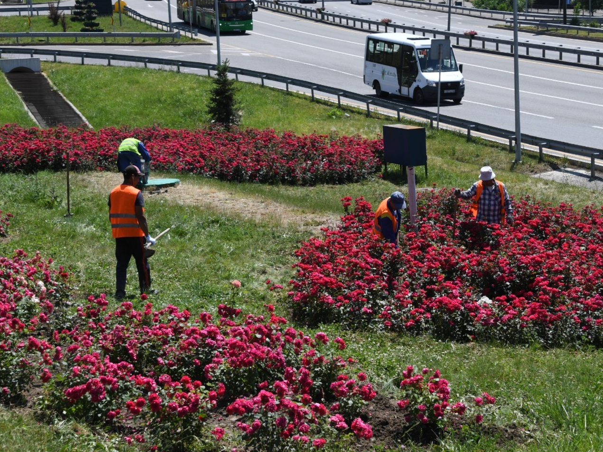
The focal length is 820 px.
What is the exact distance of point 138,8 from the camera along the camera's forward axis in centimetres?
7263

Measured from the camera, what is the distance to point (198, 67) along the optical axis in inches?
1412

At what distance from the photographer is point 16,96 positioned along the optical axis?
1211 inches

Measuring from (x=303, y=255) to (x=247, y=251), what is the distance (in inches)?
57.0

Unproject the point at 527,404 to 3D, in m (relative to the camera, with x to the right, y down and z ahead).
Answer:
(1.82, 1.43, 6.52)

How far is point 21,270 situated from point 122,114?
21.1m

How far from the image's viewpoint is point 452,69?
31369 millimetres

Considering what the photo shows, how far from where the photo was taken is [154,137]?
22483 mm

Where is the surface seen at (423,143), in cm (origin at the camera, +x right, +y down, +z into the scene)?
(211, -143, 1415)

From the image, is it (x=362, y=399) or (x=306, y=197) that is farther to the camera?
(x=306, y=197)

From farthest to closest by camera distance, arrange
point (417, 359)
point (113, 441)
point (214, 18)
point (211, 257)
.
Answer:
point (214, 18), point (211, 257), point (417, 359), point (113, 441)

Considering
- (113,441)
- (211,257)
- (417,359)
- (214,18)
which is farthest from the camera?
(214,18)

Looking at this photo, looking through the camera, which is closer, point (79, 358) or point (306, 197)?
point (79, 358)

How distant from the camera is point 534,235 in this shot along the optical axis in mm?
12635

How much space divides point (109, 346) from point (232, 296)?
273 cm

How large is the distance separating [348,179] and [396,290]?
30.1ft

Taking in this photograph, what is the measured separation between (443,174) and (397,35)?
1477 centimetres

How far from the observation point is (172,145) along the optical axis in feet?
66.9

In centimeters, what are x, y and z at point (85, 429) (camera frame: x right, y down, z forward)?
(-154, 145, 595)

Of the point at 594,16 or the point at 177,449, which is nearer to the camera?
the point at 177,449

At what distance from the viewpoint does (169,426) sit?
5.80 meters

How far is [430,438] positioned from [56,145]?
49.0 ft

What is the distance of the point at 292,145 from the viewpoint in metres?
19.8
